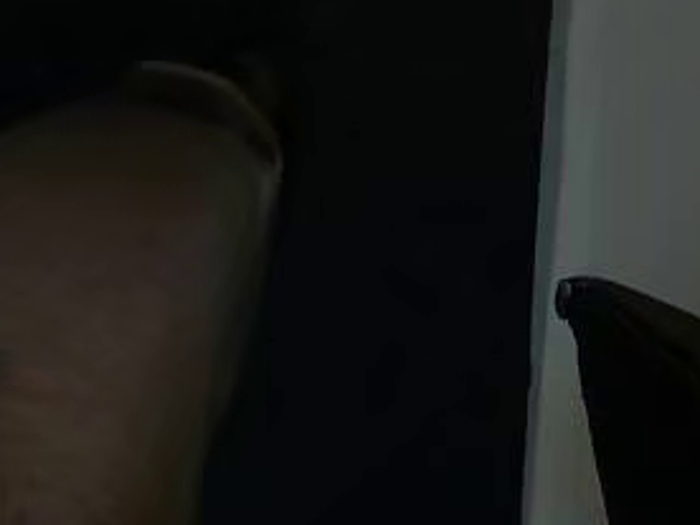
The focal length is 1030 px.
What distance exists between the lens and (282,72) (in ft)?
1.91

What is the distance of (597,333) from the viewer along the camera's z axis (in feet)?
0.36

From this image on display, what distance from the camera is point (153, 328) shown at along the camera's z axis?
137 millimetres

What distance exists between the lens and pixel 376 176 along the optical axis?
0.60 metres

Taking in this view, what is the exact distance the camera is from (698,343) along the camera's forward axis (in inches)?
3.82

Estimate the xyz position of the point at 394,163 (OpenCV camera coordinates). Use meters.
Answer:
(0.024, -0.058, 0.597)

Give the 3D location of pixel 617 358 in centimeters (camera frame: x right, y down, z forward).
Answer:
(2.5, 0.9, 10.4)

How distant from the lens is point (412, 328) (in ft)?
2.05

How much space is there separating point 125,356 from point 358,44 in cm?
47.3

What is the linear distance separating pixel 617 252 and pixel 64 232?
0.50 metres

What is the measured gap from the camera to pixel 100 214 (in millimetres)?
163

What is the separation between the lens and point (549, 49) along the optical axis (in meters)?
0.58

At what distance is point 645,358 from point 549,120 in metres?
0.51

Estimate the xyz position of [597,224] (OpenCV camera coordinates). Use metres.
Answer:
(0.139, -0.023, 0.610)

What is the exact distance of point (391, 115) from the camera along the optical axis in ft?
1.94
